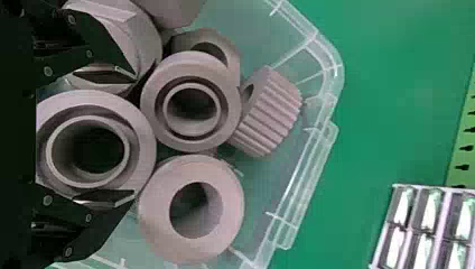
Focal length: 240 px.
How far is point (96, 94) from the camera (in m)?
0.195
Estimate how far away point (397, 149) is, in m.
0.493
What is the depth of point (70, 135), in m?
0.205
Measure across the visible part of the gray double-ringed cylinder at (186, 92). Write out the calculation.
Actual size ≈ 9.8 cm
Edge pixels: (168, 58), (215, 146)
Size in the image = sqrt((215 - 168)^2 + (146 - 58)^2) = 100 px
